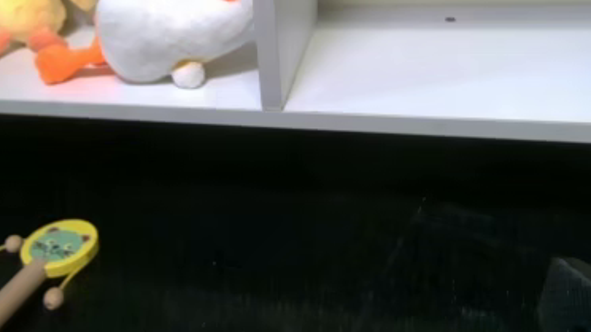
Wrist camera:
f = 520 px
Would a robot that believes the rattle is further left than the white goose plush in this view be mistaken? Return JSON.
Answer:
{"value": "no"}
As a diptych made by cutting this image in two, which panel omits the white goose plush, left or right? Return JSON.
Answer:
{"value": "right"}
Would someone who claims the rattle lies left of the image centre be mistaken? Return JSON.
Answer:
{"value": "no"}
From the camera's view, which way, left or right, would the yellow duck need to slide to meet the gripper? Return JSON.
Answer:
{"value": "right"}
